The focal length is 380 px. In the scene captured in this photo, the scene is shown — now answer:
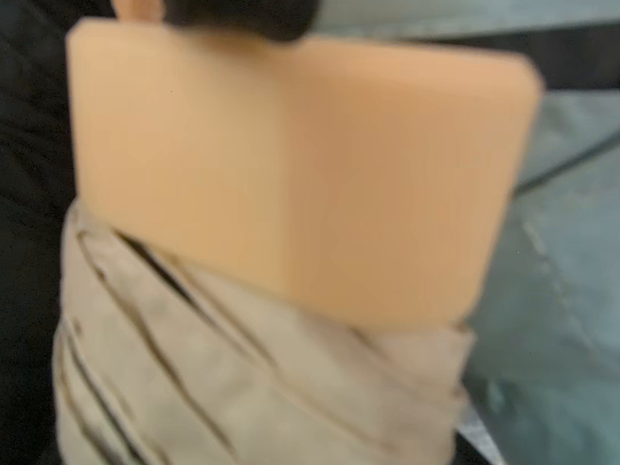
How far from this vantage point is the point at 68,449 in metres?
0.055

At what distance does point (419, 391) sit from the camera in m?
0.048

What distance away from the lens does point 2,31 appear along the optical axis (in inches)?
1.84

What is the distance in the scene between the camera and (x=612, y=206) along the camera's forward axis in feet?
0.168

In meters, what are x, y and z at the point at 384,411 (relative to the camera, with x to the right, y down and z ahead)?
(0.008, 0.019, 0.047)

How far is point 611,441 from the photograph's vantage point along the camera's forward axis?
0.218ft

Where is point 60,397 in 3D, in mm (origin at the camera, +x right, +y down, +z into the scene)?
(-38, 23, 55)

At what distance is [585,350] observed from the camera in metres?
0.059

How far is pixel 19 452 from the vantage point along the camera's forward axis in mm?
70

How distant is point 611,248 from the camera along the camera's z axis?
5.3 centimetres

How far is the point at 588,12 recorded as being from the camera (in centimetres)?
4.7

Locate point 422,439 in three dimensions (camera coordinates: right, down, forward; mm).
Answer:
(13, 23, 50)
